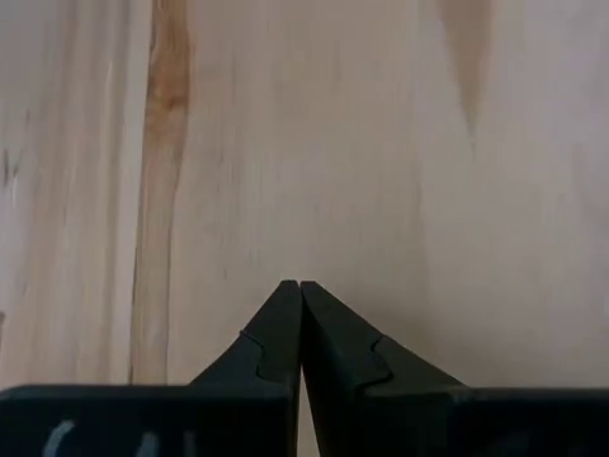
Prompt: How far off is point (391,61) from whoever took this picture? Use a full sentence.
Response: From the viewpoint of this photo, point (391,61) is 13.8 centimetres away.

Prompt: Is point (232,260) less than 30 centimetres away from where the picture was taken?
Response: Yes

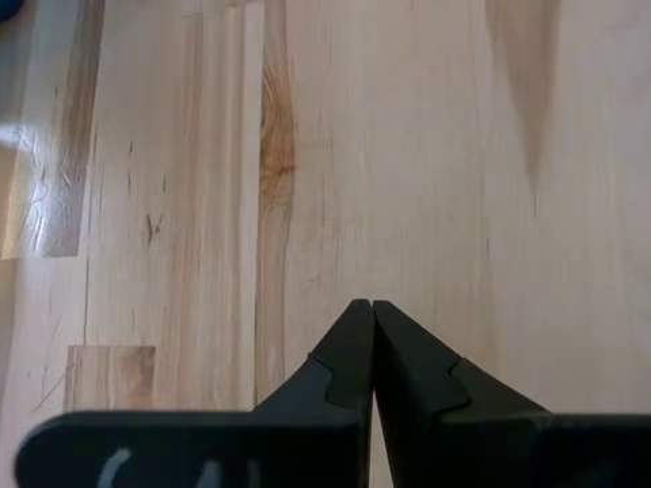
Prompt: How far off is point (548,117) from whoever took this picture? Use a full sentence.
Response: From the viewpoint of this photo, point (548,117) is 15.8 centimetres away.

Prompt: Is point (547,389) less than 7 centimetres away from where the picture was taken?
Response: No

